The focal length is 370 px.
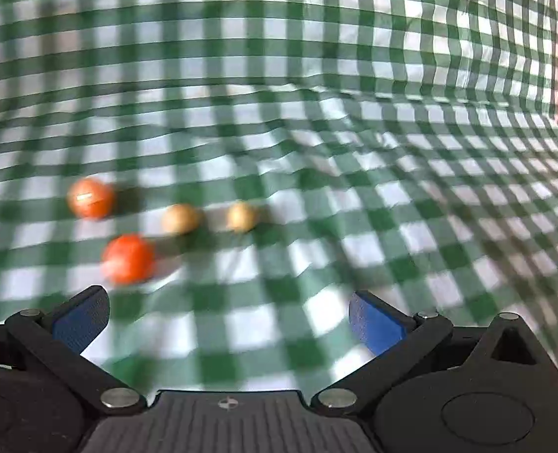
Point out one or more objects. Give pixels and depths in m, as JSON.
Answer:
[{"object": "checked cloth", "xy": [283, 121], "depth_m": 0.450}]

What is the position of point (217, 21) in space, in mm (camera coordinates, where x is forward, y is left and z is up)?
(457, 80, 288)

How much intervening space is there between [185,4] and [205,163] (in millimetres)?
258

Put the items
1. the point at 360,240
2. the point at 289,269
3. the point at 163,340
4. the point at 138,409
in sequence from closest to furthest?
the point at 138,409
the point at 163,340
the point at 289,269
the point at 360,240

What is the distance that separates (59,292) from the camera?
239 millimetres

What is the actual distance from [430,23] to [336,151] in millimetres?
342

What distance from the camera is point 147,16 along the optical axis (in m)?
0.427

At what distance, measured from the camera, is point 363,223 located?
33.8 centimetres

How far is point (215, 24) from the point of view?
459 mm

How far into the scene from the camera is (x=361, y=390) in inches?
2.54

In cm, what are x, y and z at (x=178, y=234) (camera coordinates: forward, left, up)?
(29.6, 8.2, -0.7)

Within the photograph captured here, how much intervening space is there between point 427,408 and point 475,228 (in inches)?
13.77

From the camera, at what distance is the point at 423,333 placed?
85 millimetres

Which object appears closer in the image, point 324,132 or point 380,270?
point 380,270

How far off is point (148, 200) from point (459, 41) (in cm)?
58.9

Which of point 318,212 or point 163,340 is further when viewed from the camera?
point 318,212

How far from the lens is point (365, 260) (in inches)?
12.24

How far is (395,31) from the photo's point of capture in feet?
1.708
